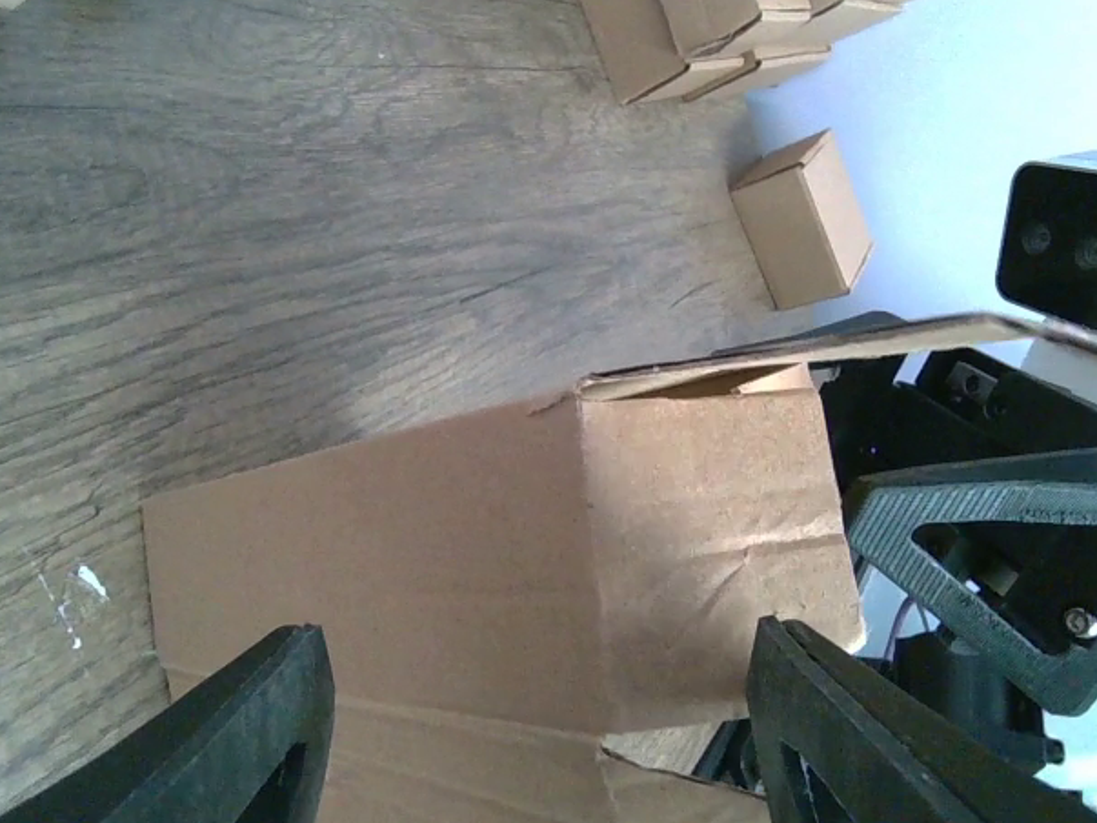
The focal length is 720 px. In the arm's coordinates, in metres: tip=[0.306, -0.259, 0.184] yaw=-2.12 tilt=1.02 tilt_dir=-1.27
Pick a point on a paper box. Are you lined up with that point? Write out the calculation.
Paper box: at (730, 8)
Where the gripper would land if it went straight down: (112, 629)
Offset right in the picture ~ 0.249 m
Offset up in the picture ~ 0.335 m
Picture right, in the arm's axes = (cos(yaw), sin(yaw)) = (cos(-2.12), sin(-2.12)) = (-0.522, -0.853)
Picture up, in the arm's axes = (-sin(yaw), cos(yaw)) = (0.853, -0.522)
Move = offset right * picture right + offset up * picture up = 0.249 * (-0.522, -0.853) + 0.335 * (0.853, -0.522) = (0.156, -0.387) m
Target = tip + move = (0.306, -0.259) + (0.156, -0.387) = (0.462, -0.646) m
Length of the move = sqrt(0.156**2 + (-0.387)**2) = 0.417 m
Lined up (within 0.02 m)? 0.417 >= 0.02, so no
